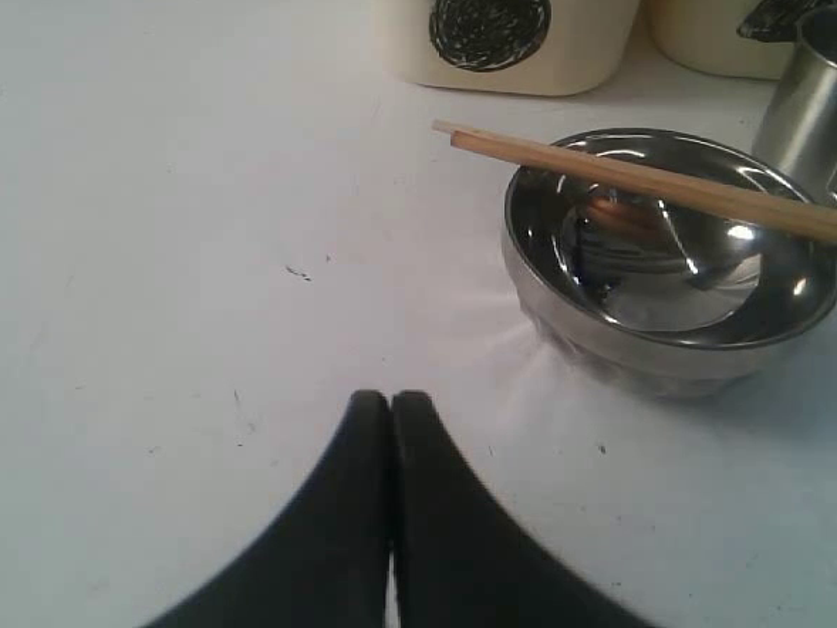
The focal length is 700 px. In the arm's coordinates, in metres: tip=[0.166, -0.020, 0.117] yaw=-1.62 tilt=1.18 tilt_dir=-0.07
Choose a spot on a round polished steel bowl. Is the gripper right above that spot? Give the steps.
Round polished steel bowl: at (668, 273)
Where the gripper would land: below the picture
Offset right in the picture ≈ 0.114 m
Offset up in the picture ≈ 0.129 m
Picture right, in the arm's axes = (cos(yaw), sin(yaw)) = (cos(-1.62), sin(-1.62)) = (-0.049, -0.999)
Picture up, in the arm's axes = (-sin(yaw), cos(yaw)) = (0.999, -0.049)
Move = offset right × picture right + offset up × picture up = 0.114 × (-0.049, -0.999) + 0.129 × (0.999, -0.049) = (0.123, -0.120) m
New position = tip + move = (0.166, -0.020) + (0.123, -0.120) = (0.289, -0.140) m
Distance to move = √(0.123² + (-0.120)²) = 0.172 m
Lined up (within 0.02 m)? 0.172 ≥ 0.02, so no
